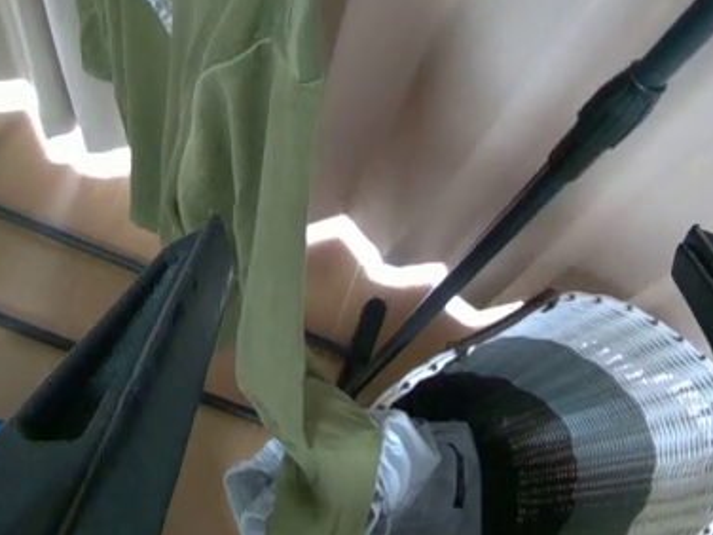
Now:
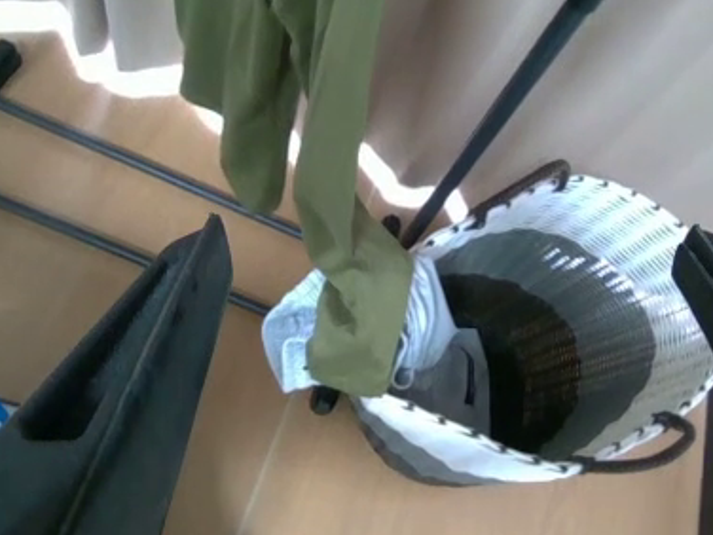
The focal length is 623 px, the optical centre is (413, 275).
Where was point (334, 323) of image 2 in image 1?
[295, 504]
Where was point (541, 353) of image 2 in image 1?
[534, 445]
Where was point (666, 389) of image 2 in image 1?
[668, 518]
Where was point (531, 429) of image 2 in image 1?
[525, 530]
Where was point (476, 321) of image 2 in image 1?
[468, 412]
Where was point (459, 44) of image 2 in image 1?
[443, 137]
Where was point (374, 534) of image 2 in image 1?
out of view
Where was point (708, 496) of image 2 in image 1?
out of view
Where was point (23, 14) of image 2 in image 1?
out of view
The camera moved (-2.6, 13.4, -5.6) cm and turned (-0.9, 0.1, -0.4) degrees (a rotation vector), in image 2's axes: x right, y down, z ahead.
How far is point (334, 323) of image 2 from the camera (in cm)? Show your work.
Same point in image 1: (295, 504)
Lens distortion: small
Without the rotation = (295, 504) rotated by (0.9, -0.1, 0.4) degrees = (293, 492)
Disparity in y = 492 - 323 = 169 px
Pixels from centre = 492 - 275 = 217 px
Depth = (focal length * move down - pixels from centre * move ahead) / disparity = (623 * 13.4 - 217 * (-5.6)) / 169 = (8348.2 - (-1215.2)) / 169 = 9563.4 / 169 = 56.6 cm
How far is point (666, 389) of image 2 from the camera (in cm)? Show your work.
Same point in image 1: (668, 518)
Lens distortion: small
Without the rotation = (668, 518) rotated by (0.9, -0.1, 0.4) degrees = (664, 508)
Disparity in y = 508 - 389 = 119 px
Pixels from centre = 508 - 275 = 233 px
Depth = (focal length * move down - pixels from centre * move ahead) / disparity = (623 * 13.4 - 233 * (-5.6)) / 119 = (8348.2 - (-1304.8)) / 119 = 9653 / 119 = 81.1 cm
